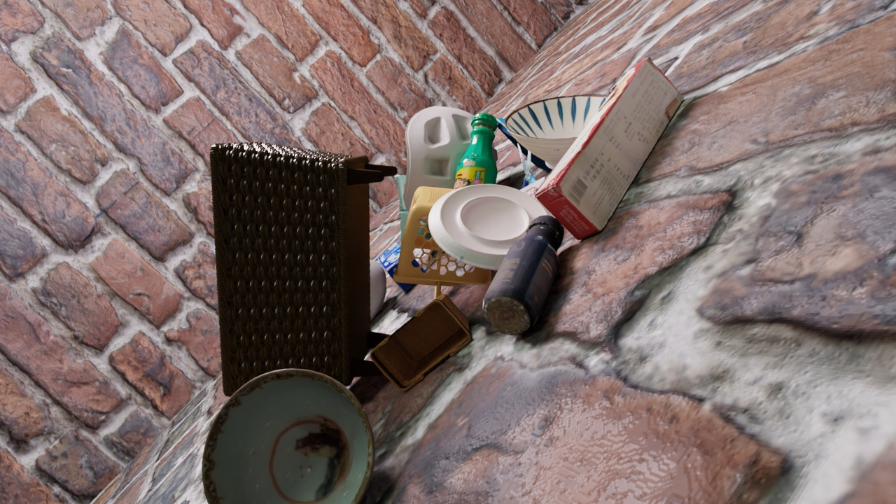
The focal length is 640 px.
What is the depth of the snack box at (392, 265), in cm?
126.6
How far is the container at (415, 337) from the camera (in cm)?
75.4
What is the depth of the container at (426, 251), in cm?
88.7
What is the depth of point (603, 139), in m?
0.737
